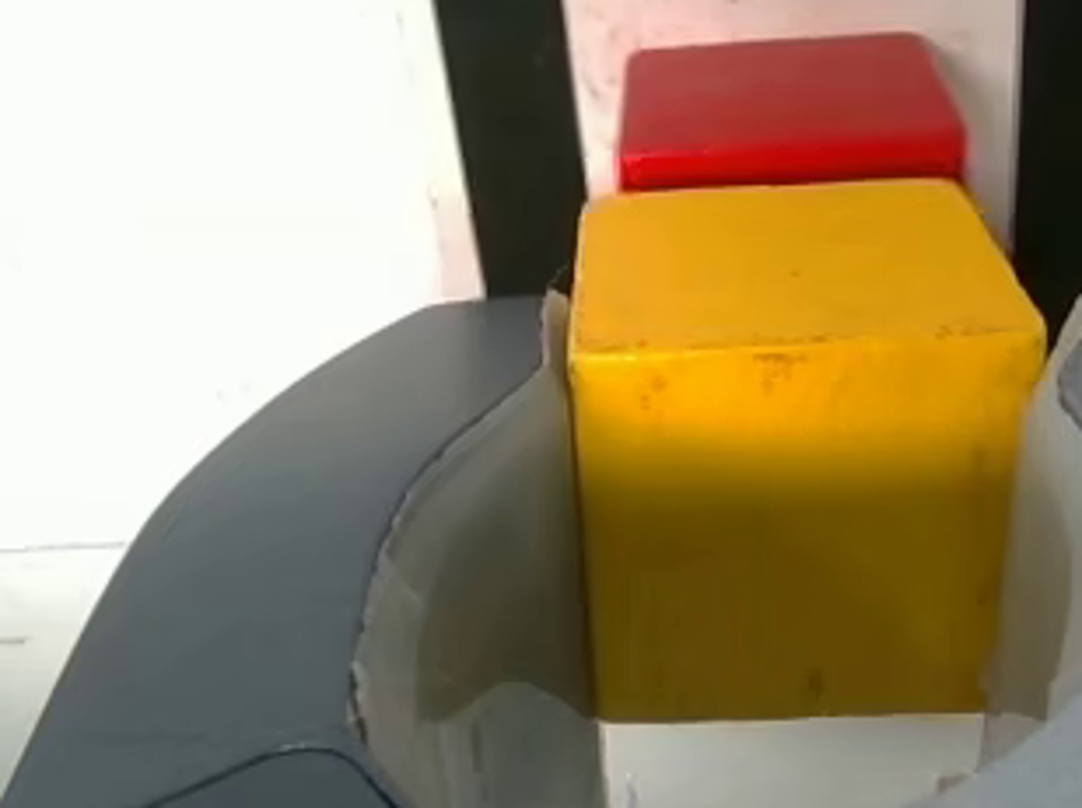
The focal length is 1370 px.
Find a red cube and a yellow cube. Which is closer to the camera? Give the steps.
Red cube: at (821, 106), depth: about 16.2 cm
Yellow cube: at (807, 365), depth: about 11.3 cm
Compare the depths: 11.3 < 16.2
Closer to the camera: yellow cube
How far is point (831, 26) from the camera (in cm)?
18.8
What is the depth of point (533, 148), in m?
0.20
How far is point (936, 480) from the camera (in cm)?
11.5
